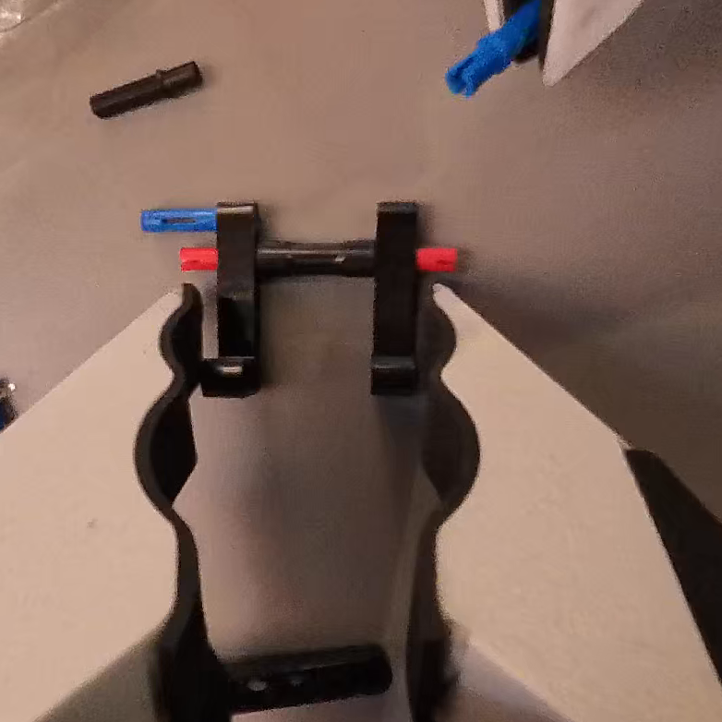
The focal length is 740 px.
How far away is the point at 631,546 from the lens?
8.1 centimetres

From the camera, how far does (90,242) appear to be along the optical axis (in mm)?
157

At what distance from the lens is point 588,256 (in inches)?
6.12

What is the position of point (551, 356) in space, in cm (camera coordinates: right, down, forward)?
(3.8, 0.0, 15.6)

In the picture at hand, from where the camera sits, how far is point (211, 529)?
15.6 centimetres

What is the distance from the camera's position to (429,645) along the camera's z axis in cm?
7.7

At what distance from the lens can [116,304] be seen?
6.16 inches

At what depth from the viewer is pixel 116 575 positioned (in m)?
0.074

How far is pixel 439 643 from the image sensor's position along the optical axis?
0.072m

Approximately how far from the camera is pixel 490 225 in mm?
156
